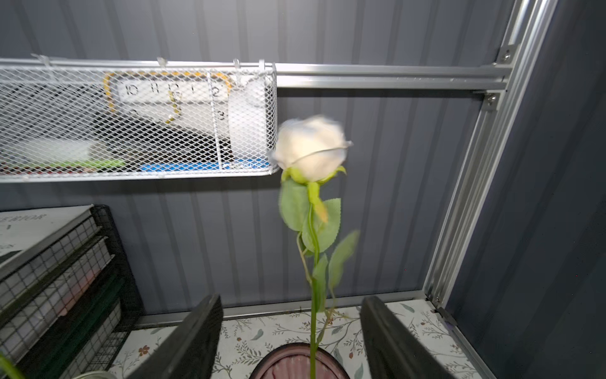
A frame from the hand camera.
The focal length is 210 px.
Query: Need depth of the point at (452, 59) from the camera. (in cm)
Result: 34.4 cm
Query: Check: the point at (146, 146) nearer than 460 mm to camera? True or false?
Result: true
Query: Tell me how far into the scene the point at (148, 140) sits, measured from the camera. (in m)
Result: 0.243 m
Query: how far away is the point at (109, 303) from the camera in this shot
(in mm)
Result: 399 mm
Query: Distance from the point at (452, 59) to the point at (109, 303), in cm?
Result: 72.8 cm
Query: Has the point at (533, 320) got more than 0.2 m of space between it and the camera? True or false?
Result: true
